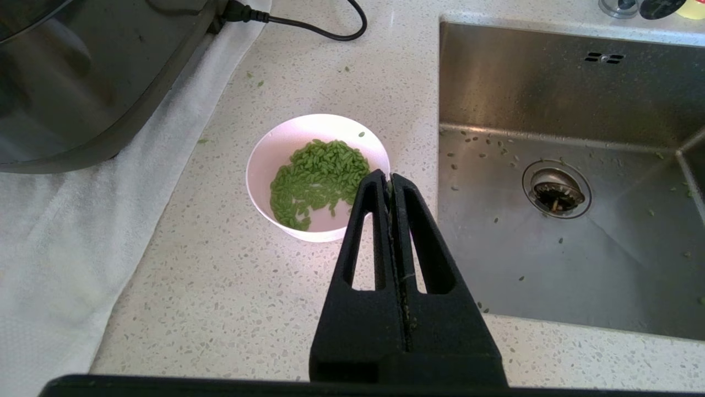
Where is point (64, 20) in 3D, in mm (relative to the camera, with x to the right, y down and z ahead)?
(-179, -111, 216)

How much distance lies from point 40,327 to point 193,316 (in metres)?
0.118

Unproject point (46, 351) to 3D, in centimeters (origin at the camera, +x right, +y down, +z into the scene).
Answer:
(-23.6, 11.6, 26.8)

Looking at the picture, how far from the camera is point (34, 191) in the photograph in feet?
1.064

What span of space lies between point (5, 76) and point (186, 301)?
0.189 m

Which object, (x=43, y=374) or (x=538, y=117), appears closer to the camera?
(x=43, y=374)

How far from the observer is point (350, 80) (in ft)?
1.363

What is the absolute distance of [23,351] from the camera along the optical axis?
10.55 inches

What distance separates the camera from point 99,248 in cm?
30.5

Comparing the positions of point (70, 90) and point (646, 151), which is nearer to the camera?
point (70, 90)

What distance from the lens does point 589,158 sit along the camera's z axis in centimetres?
63.4

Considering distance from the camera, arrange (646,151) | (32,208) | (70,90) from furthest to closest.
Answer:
1. (646,151)
2. (32,208)
3. (70,90)

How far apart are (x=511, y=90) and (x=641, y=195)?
29.7cm

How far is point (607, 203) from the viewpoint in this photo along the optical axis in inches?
23.37

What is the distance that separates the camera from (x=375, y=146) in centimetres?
32.1

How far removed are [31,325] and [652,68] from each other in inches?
30.74

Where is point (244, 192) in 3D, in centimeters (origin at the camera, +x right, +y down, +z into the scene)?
(-10.6, -0.7, 34.0)

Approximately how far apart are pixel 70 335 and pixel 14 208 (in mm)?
134

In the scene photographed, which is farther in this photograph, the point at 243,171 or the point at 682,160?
the point at 682,160

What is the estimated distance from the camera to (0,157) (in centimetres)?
24.7

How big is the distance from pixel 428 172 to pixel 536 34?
0.293 meters

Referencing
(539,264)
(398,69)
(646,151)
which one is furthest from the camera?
(646,151)

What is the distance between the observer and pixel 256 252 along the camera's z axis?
1.024ft
